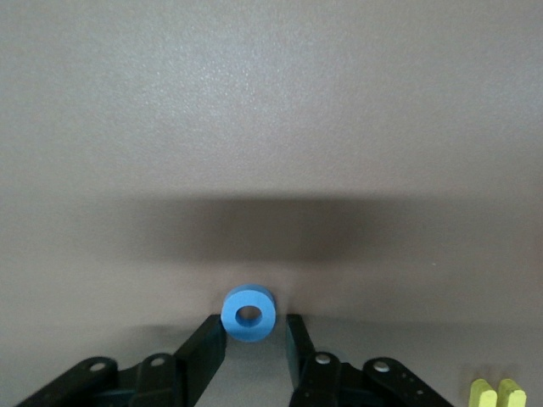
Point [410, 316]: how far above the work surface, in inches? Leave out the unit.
0
